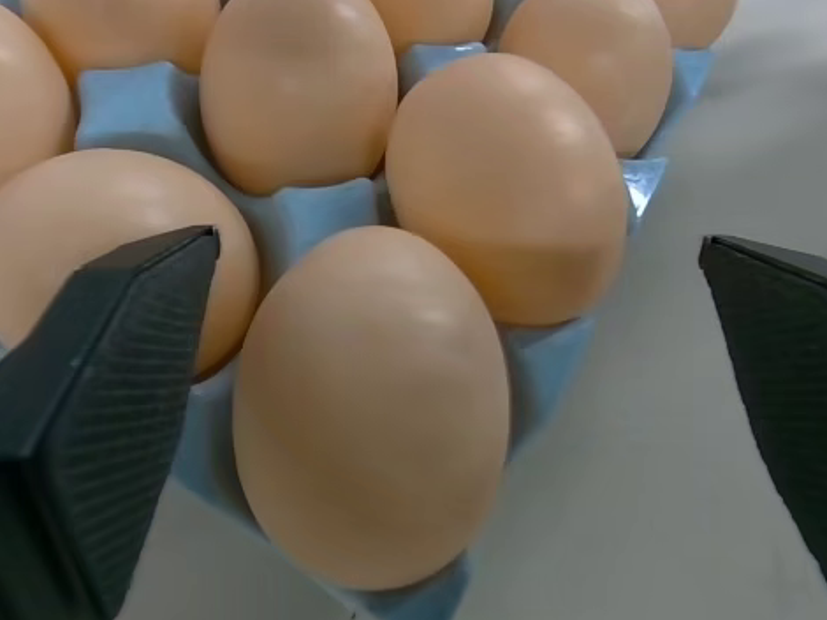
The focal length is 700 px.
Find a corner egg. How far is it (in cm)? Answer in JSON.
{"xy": [368, 402], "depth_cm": 8.7}
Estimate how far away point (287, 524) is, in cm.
9.0
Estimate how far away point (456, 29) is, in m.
0.17
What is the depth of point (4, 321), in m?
0.11
